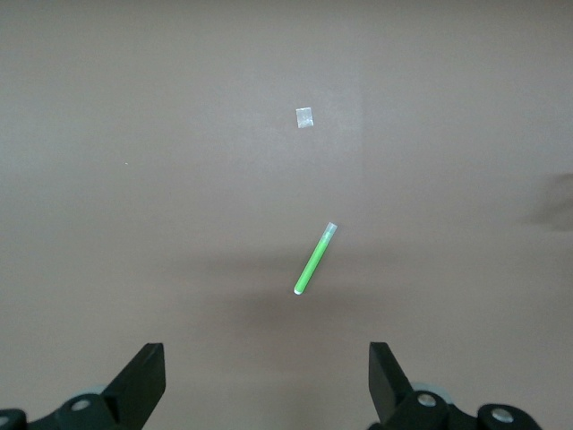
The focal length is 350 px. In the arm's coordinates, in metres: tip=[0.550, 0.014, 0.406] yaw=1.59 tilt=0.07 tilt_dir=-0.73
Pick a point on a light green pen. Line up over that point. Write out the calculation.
Light green pen: pixel (315, 258)
Going straight down, the gripper lands at: (295, 221)
Gap right in the image ~ 0.033 m
Gap up in the image ~ -0.059 m
Image right, in the arm's axes = (cos(yaw), sin(yaw)) = (cos(1.59), sin(1.59)) = (-0.019, 1.000)
Image up, in the arm's axes = (-sin(yaw), cos(yaw)) = (-1.000, -0.019)
Move = gap right * image right + gap up * image up = 0.033 * (-0.019, 1.000) + (-0.059) * (-1.000, -0.019) = (0.058, 0.034) m
New position = tip + move = (0.550, 0.014) + (0.058, 0.034) = (0.608, 0.048) m
Length of the move = sqrt(0.058**2 + 0.034**2) = 0.067 m
Lined up already (within 0.02 m)? 0.067 >= 0.02, so no
